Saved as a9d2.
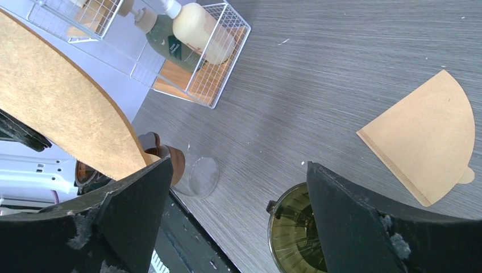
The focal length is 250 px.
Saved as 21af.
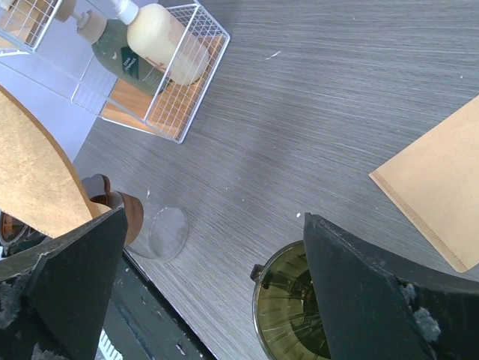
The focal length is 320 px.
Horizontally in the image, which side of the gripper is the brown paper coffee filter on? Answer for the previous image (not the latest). right
